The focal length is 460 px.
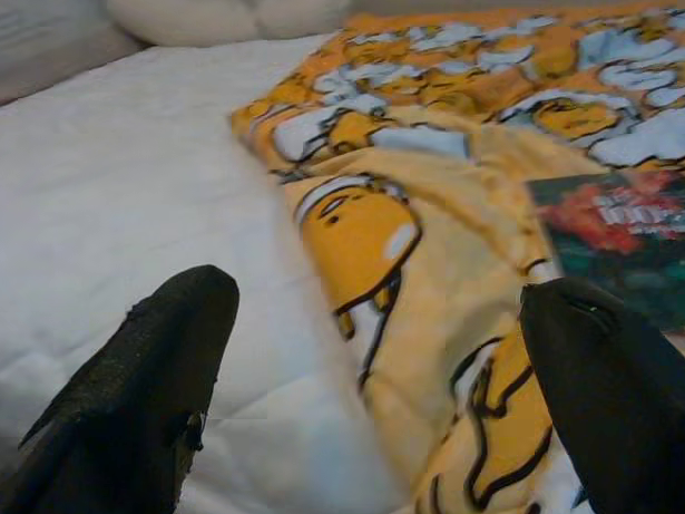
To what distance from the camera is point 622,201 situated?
39.6 cm

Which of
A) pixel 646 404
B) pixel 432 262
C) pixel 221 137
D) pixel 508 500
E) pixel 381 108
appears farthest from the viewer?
pixel 221 137

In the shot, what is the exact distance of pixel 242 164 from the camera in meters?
0.648

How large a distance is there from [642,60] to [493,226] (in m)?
0.586

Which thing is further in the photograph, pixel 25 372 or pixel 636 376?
pixel 25 372

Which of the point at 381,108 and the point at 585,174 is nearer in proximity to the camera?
the point at 585,174

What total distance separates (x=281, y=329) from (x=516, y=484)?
0.212 meters

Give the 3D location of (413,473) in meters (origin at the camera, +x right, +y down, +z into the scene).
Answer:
(0.043, 0.131, 0.277)

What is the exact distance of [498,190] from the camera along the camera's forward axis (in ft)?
1.445

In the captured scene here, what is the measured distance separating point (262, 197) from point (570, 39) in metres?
0.692

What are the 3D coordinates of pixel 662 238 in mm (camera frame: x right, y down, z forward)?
(246, -15, 353)

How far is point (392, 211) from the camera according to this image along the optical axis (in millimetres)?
396

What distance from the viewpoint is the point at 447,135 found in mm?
494

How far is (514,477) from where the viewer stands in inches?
9.53

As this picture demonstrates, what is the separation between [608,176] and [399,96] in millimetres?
388

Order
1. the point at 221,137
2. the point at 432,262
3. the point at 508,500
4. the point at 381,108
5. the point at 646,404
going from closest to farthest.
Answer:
the point at 646,404, the point at 508,500, the point at 432,262, the point at 381,108, the point at 221,137

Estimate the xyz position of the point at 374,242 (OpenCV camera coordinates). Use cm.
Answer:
(2.5, -1.1, 36.3)

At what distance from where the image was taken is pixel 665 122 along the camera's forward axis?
0.554 m

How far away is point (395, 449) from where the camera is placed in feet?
0.942

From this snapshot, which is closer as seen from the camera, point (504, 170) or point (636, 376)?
point (636, 376)

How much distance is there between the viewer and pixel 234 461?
13.56 inches

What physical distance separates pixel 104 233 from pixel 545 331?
568 millimetres

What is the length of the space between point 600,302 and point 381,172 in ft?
1.230
